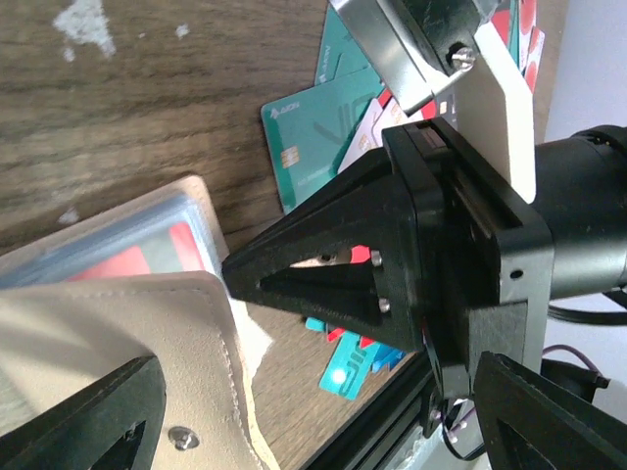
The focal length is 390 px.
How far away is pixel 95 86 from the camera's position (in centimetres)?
11.8

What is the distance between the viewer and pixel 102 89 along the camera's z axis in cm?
11.9

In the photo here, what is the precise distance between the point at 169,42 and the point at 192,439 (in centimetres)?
13.0

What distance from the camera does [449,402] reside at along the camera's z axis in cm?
44.5

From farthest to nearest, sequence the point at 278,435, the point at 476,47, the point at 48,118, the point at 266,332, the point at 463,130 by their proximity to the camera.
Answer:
the point at 278,435 > the point at 266,332 > the point at 463,130 > the point at 48,118 > the point at 476,47

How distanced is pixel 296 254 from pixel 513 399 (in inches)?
3.11

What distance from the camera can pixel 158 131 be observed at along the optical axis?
0.136 meters

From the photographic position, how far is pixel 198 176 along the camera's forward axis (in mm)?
149

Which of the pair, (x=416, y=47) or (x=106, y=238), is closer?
(x=416, y=47)

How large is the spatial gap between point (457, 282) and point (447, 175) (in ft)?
0.129

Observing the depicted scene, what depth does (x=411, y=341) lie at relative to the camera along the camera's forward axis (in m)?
0.138

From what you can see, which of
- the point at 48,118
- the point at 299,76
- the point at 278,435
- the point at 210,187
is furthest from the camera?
the point at 278,435

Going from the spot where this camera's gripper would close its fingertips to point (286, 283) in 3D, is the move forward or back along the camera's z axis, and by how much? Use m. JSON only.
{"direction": "forward", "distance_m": 0.059}

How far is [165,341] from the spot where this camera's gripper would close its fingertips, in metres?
0.042

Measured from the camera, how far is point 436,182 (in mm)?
112

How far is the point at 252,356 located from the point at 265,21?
0.157m

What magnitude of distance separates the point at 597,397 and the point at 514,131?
0.372 metres

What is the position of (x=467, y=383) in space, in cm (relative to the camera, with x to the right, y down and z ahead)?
(4.7, 4.6, 12.0)

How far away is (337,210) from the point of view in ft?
0.416

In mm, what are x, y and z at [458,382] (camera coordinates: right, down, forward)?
(44, 45, 120)

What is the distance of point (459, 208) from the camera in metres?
0.116

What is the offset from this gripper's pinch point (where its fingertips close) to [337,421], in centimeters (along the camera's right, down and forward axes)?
(1.4, 10.0, 18.6)

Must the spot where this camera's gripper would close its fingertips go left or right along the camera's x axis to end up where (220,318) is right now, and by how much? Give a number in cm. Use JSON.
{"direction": "left", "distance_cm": 2.5}

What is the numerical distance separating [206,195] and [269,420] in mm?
141

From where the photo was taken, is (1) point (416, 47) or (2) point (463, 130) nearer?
(1) point (416, 47)

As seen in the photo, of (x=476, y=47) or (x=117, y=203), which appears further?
(x=117, y=203)

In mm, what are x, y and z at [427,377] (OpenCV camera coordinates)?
(115, 145, 399)
